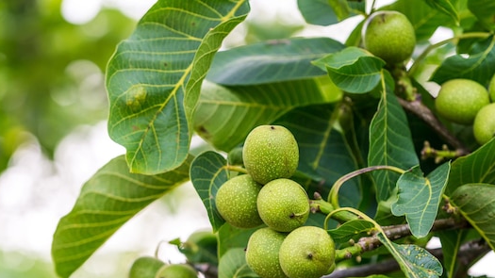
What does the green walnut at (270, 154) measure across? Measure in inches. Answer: 1.7
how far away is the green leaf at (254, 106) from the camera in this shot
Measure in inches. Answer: 40.4
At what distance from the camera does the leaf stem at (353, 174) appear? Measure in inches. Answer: 33.4
